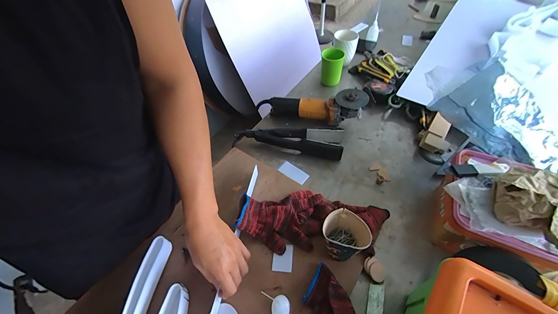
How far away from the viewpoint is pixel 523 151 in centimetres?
52.1

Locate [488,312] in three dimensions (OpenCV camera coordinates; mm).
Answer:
(248, 184, 293)

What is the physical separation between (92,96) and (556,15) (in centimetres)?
147.2

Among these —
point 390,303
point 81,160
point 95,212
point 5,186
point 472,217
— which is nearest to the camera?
point 5,186

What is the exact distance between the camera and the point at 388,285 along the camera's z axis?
482 millimetres

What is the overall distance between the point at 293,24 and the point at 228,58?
64.2 cm

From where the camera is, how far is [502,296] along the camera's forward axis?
0.300 metres

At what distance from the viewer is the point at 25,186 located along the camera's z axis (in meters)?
0.239

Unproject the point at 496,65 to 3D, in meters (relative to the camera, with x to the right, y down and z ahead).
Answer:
(0.433, -0.182, 0.491)

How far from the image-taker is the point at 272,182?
0.608 meters

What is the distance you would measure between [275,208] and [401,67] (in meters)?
0.630

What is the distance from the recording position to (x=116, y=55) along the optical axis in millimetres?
235

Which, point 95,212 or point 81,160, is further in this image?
point 95,212

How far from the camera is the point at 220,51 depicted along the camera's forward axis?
4.463 ft

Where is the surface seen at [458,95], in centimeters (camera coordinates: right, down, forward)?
(38.0, -13.0, 52.3)

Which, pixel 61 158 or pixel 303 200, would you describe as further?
pixel 303 200

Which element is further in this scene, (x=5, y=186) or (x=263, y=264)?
(x=263, y=264)

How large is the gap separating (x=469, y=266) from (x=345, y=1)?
2.708 meters

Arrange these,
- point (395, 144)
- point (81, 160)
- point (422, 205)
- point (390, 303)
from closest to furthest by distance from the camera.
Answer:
point (81, 160) → point (390, 303) → point (422, 205) → point (395, 144)

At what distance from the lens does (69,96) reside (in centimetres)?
21.8

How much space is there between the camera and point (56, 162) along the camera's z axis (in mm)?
250

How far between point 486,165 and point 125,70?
2.003 ft

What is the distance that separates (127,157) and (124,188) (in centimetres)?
5.7
